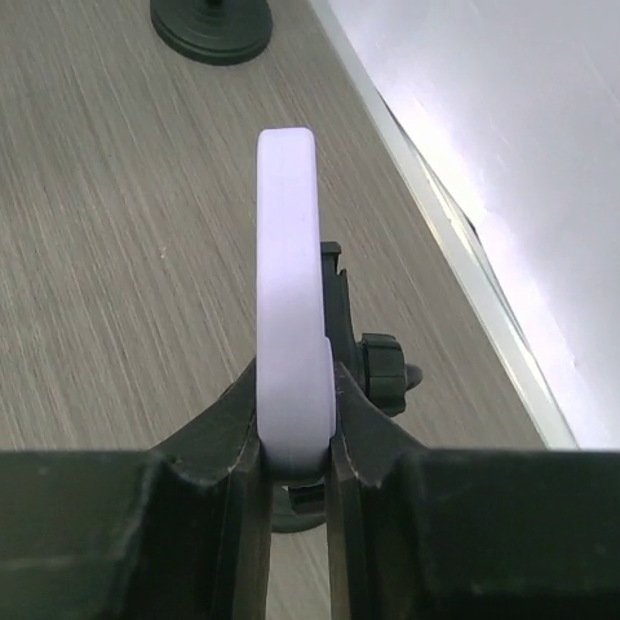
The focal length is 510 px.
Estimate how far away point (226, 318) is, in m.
0.38
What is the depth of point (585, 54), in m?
0.34
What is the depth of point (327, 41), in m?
0.50
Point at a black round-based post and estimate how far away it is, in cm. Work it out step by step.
Pixel: (220, 32)
Opposite edges: (158, 32), (271, 32)
Size in the image = 271 - 158 = 113 px
Physical size: about 10.4 cm
Distance = focal length * physical size / size in the image = 510 * 10.4 / 113 = 46.9 cm
